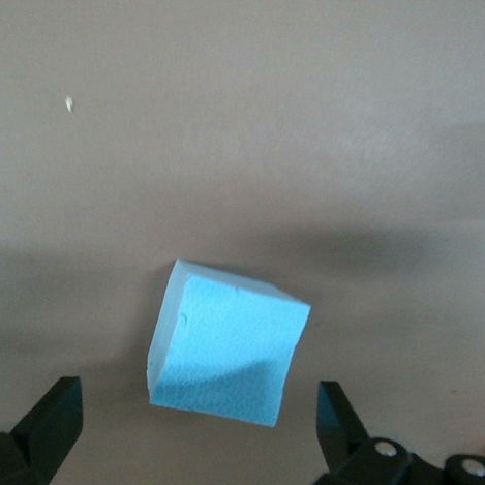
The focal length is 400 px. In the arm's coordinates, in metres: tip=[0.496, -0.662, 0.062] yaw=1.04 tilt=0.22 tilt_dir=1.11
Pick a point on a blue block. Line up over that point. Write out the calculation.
Blue block: pixel (228, 343)
Spot straight below the gripper: (200, 404)
Error right in the picture ≈ 0.012 m
Error up in the picture ≈ 0.025 m
Picture right, in the arm's axes = (cos(yaw), sin(yaw)) = (cos(1.04), sin(1.04)) = (0.506, 0.862)
Picture up, in the arm's axes = (-sin(yaw), cos(yaw)) = (-0.862, 0.506)
Move = error right × picture right + error up × picture up = 0.012 × (0.506, 0.862) + 0.025 × (-0.862, 0.506) = (-0.015, 0.023) m
Target = tip + move = (0.496, -0.662) + (-0.015, 0.023) = (0.481, -0.639) m
Length of the move = √((-0.015)² + 0.023²) = 0.027 m
Lined up before the move (within 0.02 m)? 0.027 ≥ 0.02, so no
